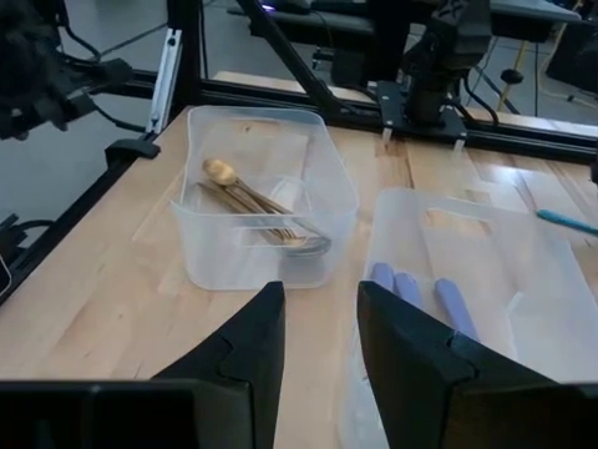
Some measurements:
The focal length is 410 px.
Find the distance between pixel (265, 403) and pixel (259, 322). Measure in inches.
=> 0.6 inches
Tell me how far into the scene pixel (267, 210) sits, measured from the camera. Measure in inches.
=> 16.4 inches
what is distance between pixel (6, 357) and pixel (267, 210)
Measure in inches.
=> 9.7 inches
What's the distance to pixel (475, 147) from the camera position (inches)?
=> 24.2 inches
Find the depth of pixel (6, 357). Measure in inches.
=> 10.2 inches
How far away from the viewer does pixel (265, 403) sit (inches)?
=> 2.6 inches
